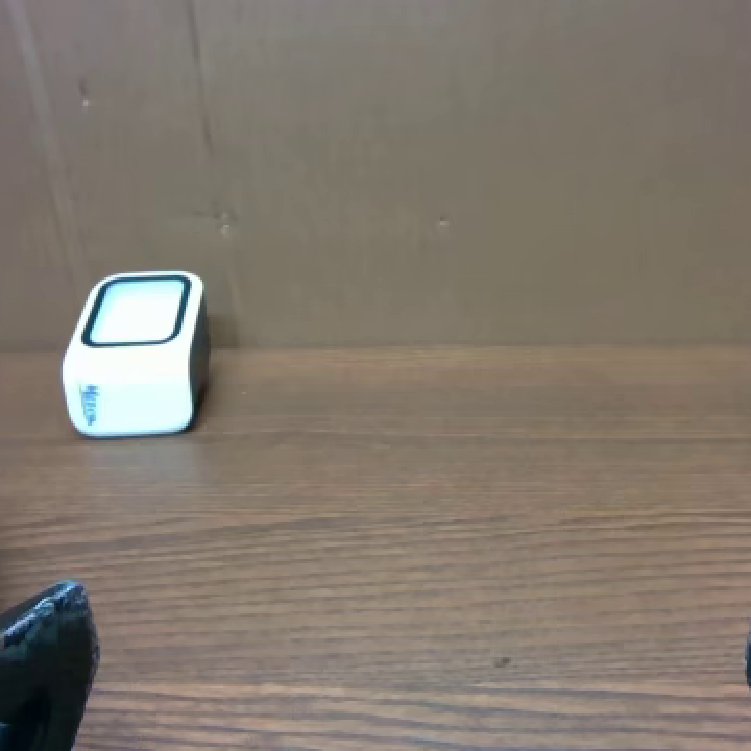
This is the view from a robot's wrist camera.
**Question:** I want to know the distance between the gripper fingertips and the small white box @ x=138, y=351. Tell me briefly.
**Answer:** The separation between the fingertips and the small white box @ x=138, y=351 measures 0.442 meters.

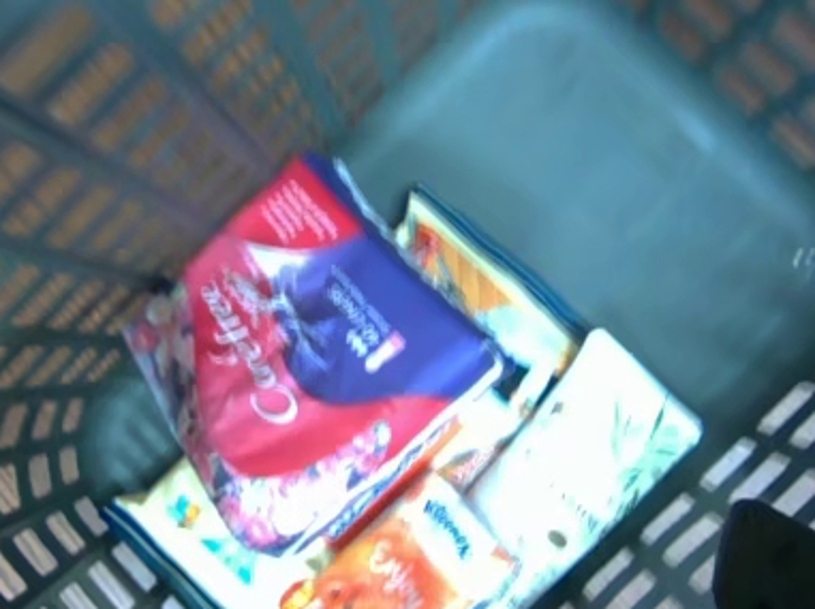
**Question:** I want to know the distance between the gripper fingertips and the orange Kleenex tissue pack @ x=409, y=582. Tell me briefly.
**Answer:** The separation between the fingertips and the orange Kleenex tissue pack @ x=409, y=582 measures 0.216 meters.

